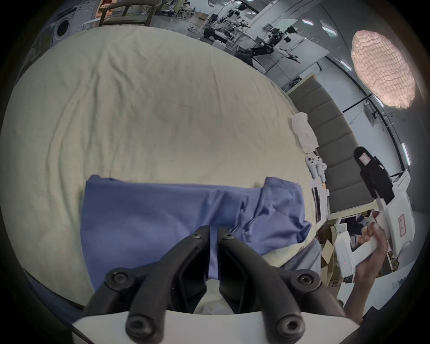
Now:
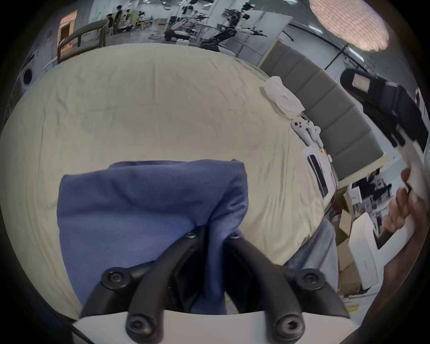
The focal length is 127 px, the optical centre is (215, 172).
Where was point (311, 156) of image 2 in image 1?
[315, 188]
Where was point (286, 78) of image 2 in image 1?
[309, 113]
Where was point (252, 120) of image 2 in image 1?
[281, 150]
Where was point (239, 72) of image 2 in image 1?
[274, 98]
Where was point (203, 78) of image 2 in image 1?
[251, 100]
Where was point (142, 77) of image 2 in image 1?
[206, 82]
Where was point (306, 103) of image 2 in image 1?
[321, 141]
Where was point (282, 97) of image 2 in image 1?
[305, 133]
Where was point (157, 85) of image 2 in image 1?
[221, 97]
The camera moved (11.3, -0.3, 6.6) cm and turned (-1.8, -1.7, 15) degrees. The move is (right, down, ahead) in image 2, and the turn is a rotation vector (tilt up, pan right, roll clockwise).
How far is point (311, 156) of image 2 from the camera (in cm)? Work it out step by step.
In image 1: (315, 188)
Lens distortion: too large to triangulate
Depth ≈ 38.7 cm
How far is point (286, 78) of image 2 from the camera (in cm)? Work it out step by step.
In image 1: (309, 113)
Lens distortion: too large to triangulate
Depth ≈ 67.6 cm
